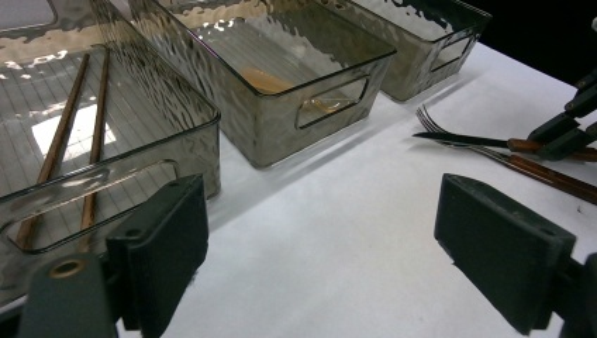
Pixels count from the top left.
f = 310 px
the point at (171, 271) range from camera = 0.07 m
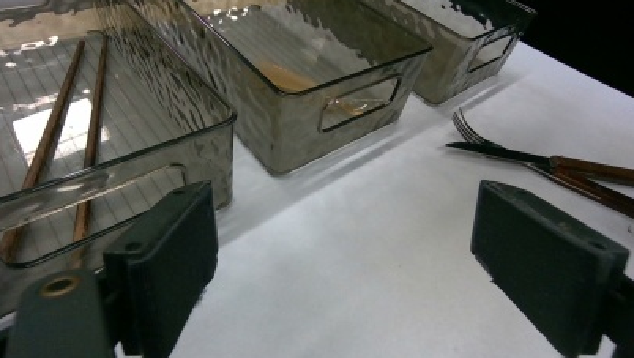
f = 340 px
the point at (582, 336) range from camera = 0.07 m
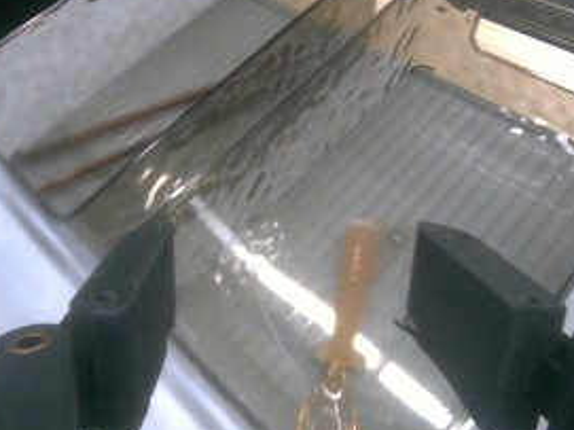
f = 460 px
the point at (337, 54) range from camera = 0.26 m
